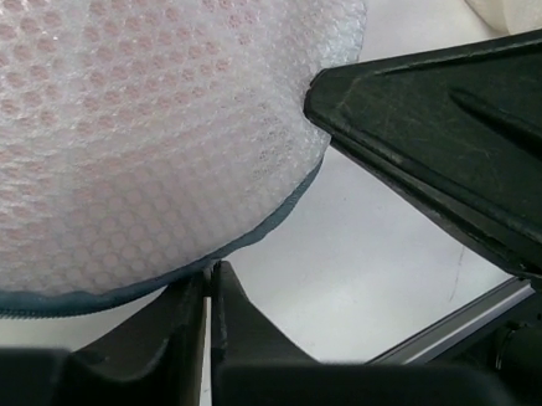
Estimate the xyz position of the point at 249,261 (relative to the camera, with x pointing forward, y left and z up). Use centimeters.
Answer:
(28.0, 1.2, -3.4)

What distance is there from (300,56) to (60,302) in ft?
0.278

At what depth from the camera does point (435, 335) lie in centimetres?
36.5

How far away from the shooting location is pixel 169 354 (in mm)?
76

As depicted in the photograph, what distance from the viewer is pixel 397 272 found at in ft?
1.148

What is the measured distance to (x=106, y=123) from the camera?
10.0 centimetres

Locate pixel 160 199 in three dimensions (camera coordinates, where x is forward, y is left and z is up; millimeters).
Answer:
(111, 26, 1)

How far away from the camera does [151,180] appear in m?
0.109

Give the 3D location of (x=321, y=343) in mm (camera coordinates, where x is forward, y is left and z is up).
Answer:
(308, -32, -88)

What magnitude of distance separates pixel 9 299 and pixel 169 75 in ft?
0.194

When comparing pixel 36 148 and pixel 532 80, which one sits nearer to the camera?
pixel 36 148

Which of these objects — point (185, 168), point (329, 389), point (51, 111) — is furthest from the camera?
point (185, 168)

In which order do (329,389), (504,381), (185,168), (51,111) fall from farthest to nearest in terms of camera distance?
(504,381) → (185,168) → (51,111) → (329,389)

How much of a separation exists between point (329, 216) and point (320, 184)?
0.022 metres

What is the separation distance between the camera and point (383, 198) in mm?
344

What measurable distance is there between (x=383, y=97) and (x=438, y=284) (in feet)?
0.925

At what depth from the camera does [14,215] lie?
0.306 ft

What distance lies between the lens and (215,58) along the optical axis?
0.112 m

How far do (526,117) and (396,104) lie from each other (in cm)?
3.2

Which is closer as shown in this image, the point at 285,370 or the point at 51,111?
the point at 285,370

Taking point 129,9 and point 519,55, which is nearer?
point 129,9

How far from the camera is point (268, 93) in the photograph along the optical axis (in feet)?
0.403

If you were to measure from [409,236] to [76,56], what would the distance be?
304 mm
